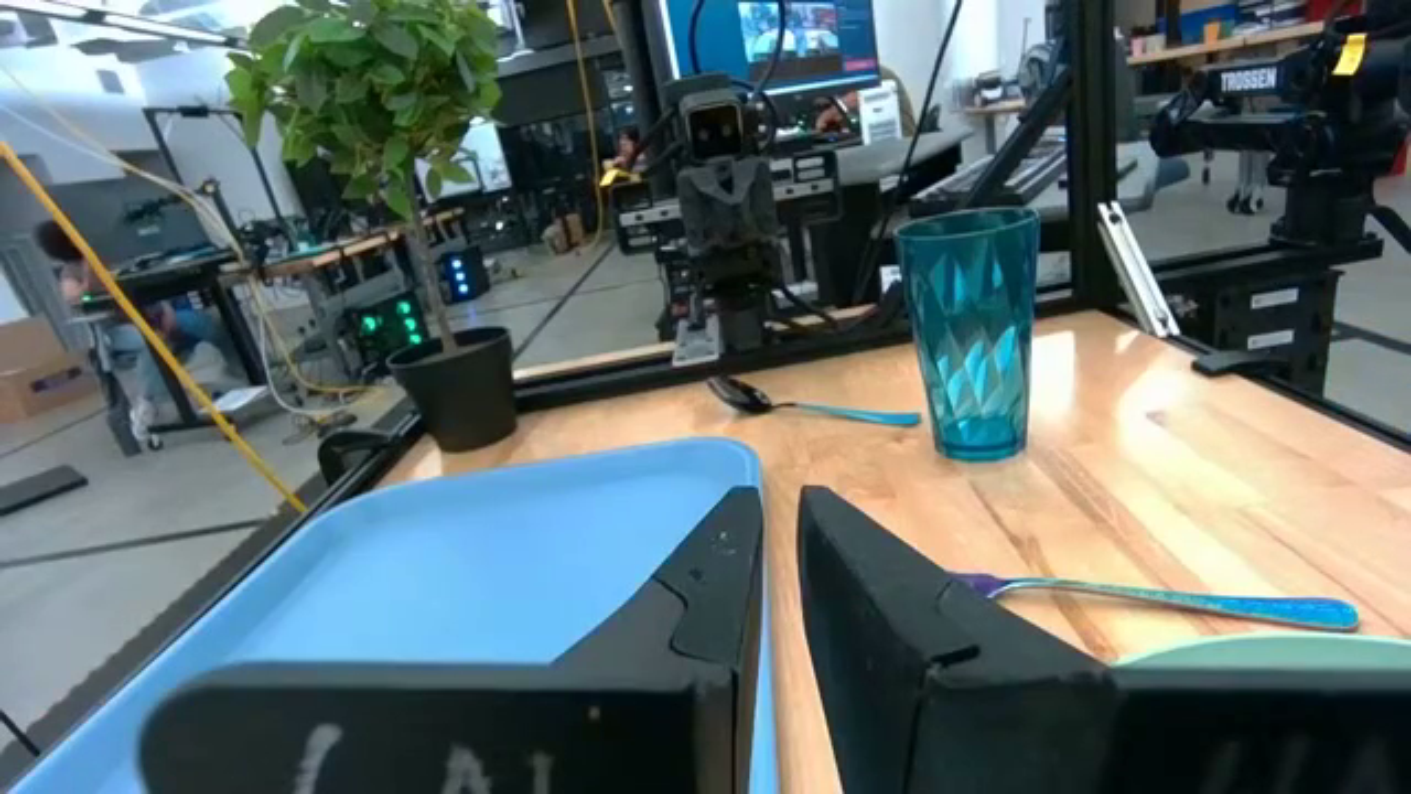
[request] With 12 o'clock as straight ahead, which is closer to the direction of the cup for a viewer in front of the camera looking back at it: 3 o'clock or 9 o'clock?
[A] 3 o'clock
[B] 9 o'clock
[reply] B
[request] If this camera image were flipped horizontally twice, which side of the handle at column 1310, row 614 would the cup be on: right or left?
[A] left
[B] right
[reply] A
[request] If this photo were printed across a two-page spread, which page would the handle be on, right or left?
[A] left
[B] right
[reply] B
